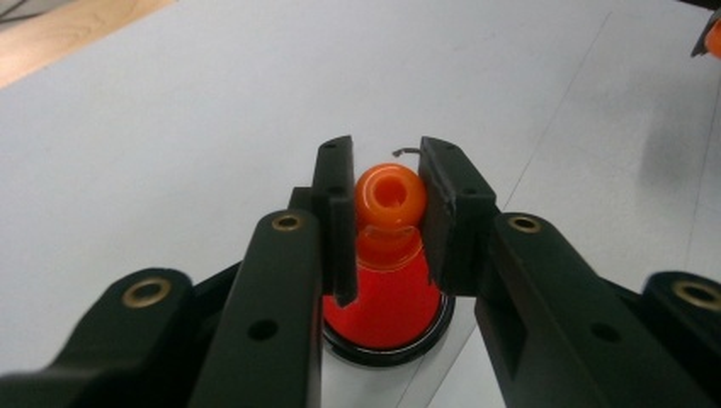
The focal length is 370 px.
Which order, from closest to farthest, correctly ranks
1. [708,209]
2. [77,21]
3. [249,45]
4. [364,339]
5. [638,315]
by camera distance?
1. [638,315]
2. [364,339]
3. [708,209]
4. [249,45]
5. [77,21]

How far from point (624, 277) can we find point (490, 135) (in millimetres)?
107

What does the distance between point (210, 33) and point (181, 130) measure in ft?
0.32

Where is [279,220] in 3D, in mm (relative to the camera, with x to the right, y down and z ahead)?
(-17, 3, 77)

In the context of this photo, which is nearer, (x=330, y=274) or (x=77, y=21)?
(x=330, y=274)

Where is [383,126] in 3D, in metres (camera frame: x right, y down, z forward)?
(0.014, -0.049, 0.231)

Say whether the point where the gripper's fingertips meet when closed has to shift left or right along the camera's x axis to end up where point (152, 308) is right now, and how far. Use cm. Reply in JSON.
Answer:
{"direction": "left", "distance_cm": 3.6}

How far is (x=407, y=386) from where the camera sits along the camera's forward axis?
0.496 ft

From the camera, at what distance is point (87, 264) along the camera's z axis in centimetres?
17.1

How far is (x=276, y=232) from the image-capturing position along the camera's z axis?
0.07 m

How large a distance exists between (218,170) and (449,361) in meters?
0.15

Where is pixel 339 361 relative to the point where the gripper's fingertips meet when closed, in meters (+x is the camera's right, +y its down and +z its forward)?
(-0.014, 0.071, 0.048)

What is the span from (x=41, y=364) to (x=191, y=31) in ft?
0.75

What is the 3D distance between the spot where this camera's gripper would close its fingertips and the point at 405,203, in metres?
0.01

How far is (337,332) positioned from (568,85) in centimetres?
24.1

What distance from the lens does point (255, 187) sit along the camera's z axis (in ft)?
0.66

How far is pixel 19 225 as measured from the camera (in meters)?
0.18

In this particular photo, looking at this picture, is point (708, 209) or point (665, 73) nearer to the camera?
point (708, 209)

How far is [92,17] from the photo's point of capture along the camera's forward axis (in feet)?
1.00

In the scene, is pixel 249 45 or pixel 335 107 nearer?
pixel 335 107

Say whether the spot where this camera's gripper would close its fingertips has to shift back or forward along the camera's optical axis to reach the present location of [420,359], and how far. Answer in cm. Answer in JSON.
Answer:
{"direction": "forward", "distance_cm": 5.0}

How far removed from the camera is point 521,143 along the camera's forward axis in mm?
231

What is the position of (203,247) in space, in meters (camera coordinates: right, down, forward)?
(-0.077, 0.021, 0.179)

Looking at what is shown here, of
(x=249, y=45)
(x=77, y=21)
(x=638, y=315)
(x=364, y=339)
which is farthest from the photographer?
(x=77, y=21)

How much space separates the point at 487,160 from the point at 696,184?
0.13 meters

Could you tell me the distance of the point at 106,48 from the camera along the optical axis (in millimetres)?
255

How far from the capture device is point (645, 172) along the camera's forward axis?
22.4cm
